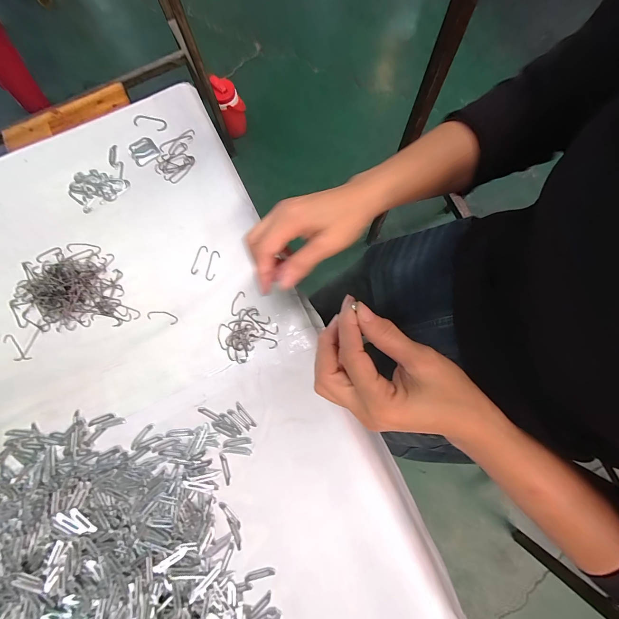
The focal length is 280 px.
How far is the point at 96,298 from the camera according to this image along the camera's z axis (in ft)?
1.19

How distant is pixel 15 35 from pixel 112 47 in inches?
15.68

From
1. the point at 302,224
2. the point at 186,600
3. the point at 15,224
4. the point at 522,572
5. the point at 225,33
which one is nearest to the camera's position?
the point at 302,224

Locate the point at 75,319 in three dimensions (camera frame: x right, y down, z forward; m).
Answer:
(-0.294, 0.012, 0.358)

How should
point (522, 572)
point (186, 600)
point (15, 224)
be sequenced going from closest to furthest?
point (186, 600), point (15, 224), point (522, 572)

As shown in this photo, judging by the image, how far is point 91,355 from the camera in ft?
1.15

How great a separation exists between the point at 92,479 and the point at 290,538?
22.7 centimetres

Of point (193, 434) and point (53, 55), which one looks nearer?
point (193, 434)

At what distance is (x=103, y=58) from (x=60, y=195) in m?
1.35

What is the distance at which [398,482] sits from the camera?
1.081ft

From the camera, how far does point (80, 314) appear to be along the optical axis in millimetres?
359

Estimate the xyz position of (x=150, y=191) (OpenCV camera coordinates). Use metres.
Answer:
(-0.225, -0.167, 0.401)

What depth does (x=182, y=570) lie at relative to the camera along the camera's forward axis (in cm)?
29.1

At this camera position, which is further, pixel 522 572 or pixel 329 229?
pixel 522 572

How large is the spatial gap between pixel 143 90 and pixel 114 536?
1.22 meters

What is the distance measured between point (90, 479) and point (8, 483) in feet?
0.30

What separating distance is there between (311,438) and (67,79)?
1.62 meters

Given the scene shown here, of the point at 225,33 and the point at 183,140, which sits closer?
the point at 183,140

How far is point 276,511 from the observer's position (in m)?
0.31

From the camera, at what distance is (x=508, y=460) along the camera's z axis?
0.632 ft

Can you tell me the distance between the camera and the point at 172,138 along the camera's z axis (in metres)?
0.42

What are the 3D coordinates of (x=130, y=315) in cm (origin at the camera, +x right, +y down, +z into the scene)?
(-22.8, 0.8, 36.3)

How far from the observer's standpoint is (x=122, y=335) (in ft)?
1.17
